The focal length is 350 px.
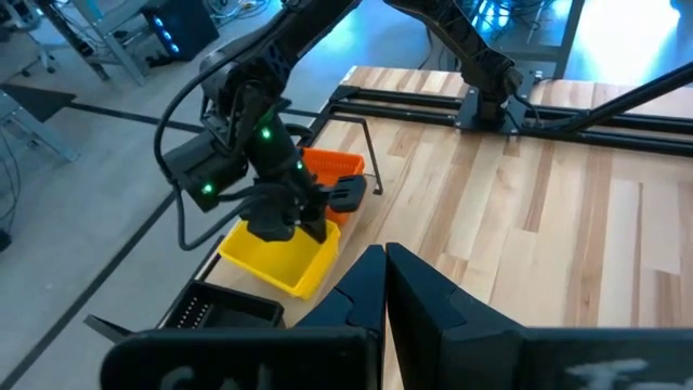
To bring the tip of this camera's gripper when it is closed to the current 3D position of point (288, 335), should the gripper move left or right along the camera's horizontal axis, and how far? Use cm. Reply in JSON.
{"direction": "left", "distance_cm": 1.6}

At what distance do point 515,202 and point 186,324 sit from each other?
22.21 inches

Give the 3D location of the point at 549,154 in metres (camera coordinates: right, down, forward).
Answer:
(0.370, -0.082, 0.646)

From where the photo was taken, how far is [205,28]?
3484 mm

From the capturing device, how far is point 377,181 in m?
0.680

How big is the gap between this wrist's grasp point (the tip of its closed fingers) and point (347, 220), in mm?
545

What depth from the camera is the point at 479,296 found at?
1.695 feet

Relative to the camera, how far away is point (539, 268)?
522 millimetres

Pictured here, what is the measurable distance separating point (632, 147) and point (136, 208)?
2415 millimetres

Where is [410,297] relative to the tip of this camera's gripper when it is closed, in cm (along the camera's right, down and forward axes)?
(0.3, 0.2, -3.6)

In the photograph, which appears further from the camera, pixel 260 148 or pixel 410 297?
pixel 260 148

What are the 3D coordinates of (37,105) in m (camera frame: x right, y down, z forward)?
(-3.133, -0.931, 3.476)

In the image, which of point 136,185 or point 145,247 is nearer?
point 145,247

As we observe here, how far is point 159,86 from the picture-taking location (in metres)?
3.184

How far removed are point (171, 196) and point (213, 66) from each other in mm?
2069

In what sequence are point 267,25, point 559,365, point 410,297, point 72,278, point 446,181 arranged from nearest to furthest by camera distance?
point 559,365 → point 410,297 → point 267,25 → point 446,181 → point 72,278

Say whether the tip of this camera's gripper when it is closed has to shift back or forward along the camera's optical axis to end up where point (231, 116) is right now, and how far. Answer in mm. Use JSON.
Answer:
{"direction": "forward", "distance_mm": 234}

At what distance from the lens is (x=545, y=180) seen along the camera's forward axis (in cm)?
61.3

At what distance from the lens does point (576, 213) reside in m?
0.561

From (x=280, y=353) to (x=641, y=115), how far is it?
2.690 ft

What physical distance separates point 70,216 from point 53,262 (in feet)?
1.182

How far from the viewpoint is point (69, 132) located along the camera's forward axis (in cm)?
299.3

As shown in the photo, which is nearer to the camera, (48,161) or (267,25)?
(267,25)

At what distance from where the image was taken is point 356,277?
80 millimetres

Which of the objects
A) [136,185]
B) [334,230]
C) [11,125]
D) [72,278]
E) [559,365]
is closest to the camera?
[559,365]

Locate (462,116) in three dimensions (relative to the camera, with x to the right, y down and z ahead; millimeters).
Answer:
(234, -170, 726)

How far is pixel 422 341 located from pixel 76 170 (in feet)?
10.763
